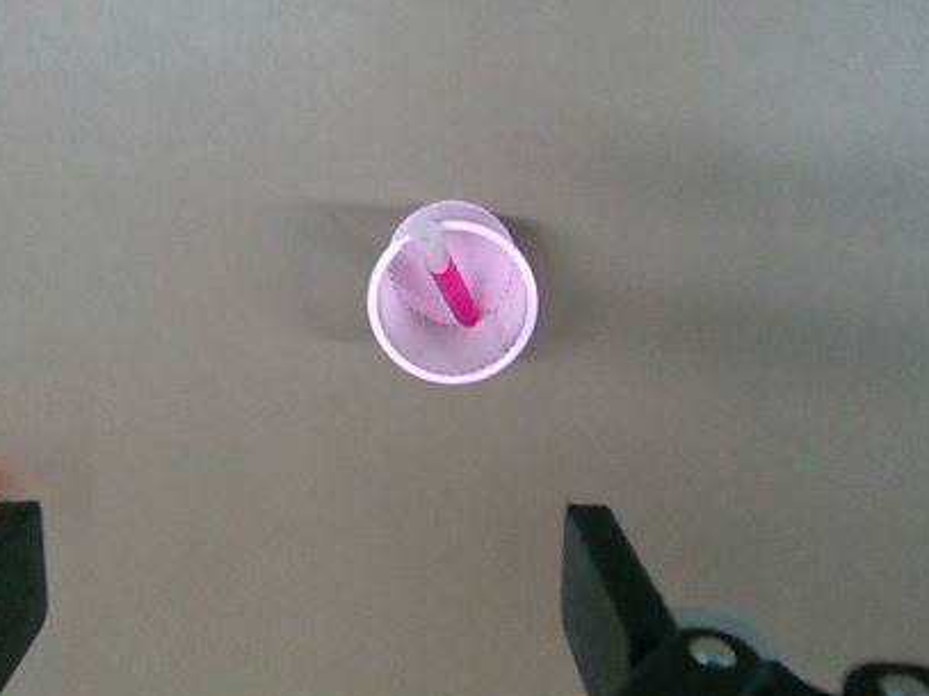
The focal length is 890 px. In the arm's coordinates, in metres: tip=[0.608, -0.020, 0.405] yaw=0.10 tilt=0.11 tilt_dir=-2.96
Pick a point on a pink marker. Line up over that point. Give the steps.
Pink marker: pixel (427, 240)
Spot straight below the gripper: (416, 262)
Error right in the image ≈ 0.012 m
Error up in the image ≈ 0.025 m
Image right, in the arm's axes = (cos(yaw), sin(yaw)) = (cos(0.10), sin(0.10)) = (0.995, 0.100)
Image up, in the arm's axes = (-sin(yaw), cos(yaw)) = (-0.100, 0.995)
Move = error right × image right + error up × image up = 0.012 × (0.995, 0.100) + 0.025 × (-0.100, 0.995) = (0.009, 0.026) m
Goal = tip + move = (0.608, -0.020) + (0.009, 0.026) = (0.617, 0.006) m
Length of the move = √(0.009² + 0.026²) = 0.028 m
Already lined up (within 0.02 m)? 0.028 ≥ 0.02, so no
